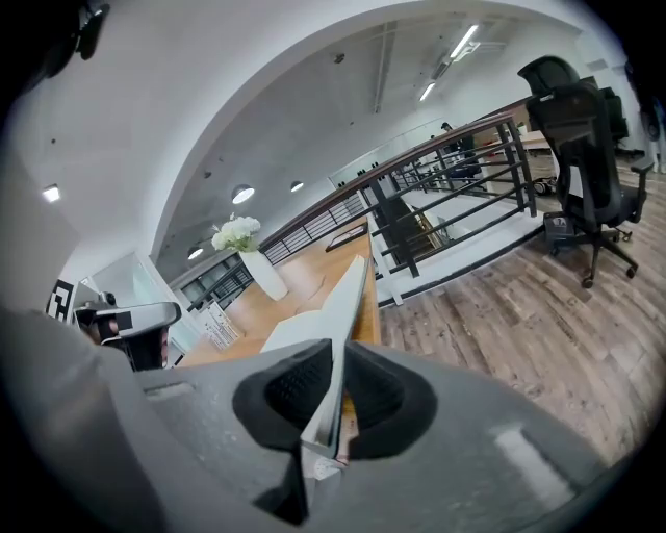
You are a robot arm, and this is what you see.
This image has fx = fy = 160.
the spot at (244,255) z distance from camera - 45.9 centimetres.
the spot at (442,287) depth estimate - 109.9 centimetres.
the spot at (364,240) z distance from camera - 56.4 centimetres.
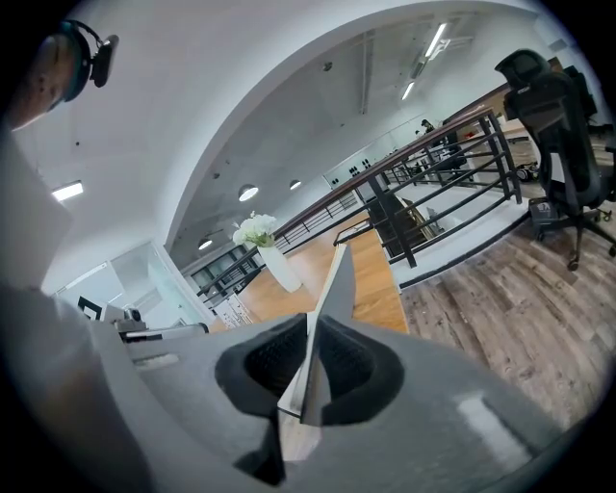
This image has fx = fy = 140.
the spot at (217,119) z distance from camera - 103.9 centimetres.
the spot at (248,236) depth estimate - 41.9 centimetres.
the spot at (331,235) z distance from camera - 91.6 centimetres.
